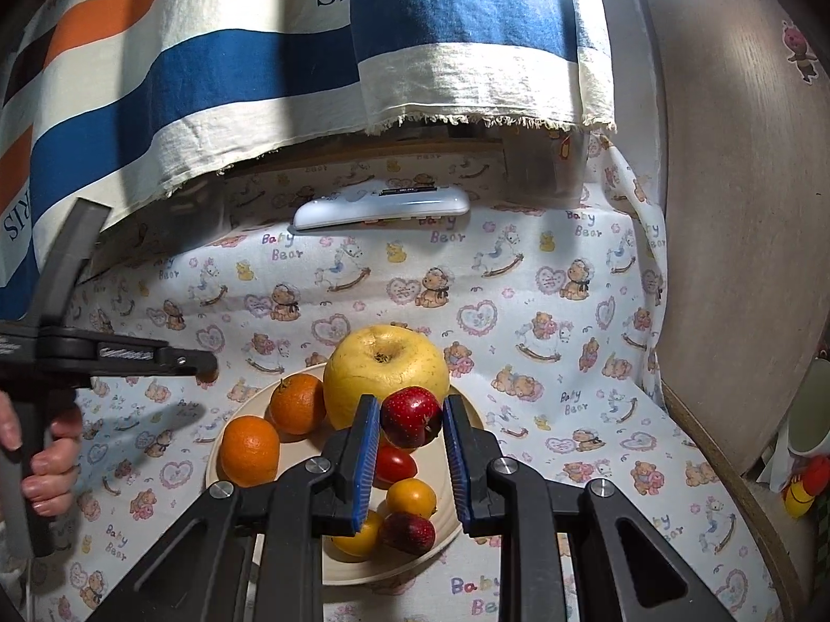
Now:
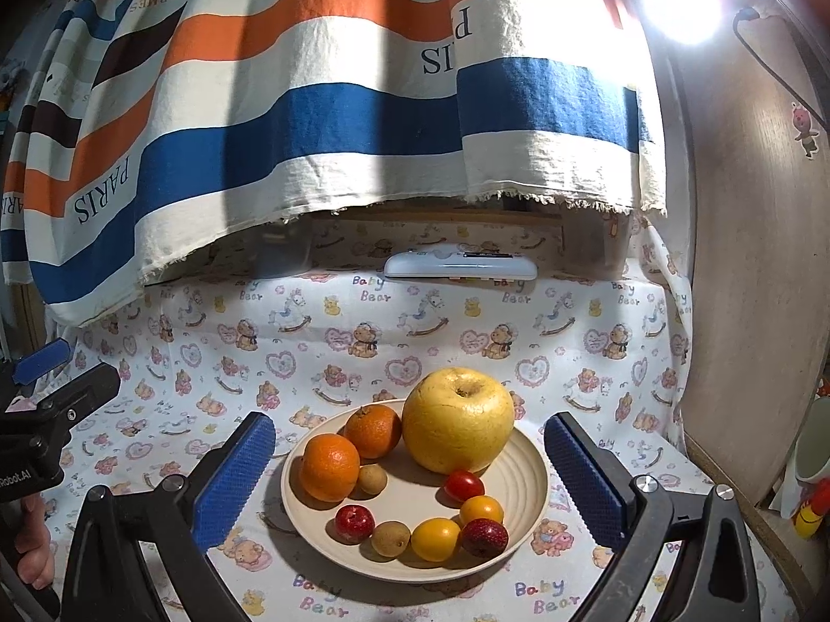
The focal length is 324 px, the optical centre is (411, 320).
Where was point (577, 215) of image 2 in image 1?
[517, 137]
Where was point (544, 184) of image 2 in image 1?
[453, 102]
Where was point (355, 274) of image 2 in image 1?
[265, 232]
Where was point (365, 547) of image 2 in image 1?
hidden
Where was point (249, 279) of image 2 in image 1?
[166, 256]
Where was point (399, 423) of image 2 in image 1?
[322, 394]
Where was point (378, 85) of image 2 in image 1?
[267, 25]
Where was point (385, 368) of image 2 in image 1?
[311, 329]
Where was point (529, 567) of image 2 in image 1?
[468, 559]
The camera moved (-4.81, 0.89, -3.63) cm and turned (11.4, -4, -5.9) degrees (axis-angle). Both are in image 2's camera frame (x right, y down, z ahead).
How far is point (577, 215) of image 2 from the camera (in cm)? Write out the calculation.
Same point in image 1: (517, 137)
Lens distortion: too large to triangulate
Depth ≈ 30.0 cm
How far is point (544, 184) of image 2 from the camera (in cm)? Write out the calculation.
Same point in image 1: (453, 102)
Lens distortion: too large to triangulate
Depth ≈ 20.9 cm
